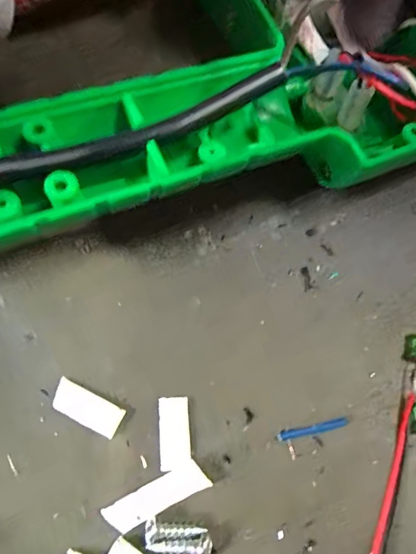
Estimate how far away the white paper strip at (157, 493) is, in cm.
10.6
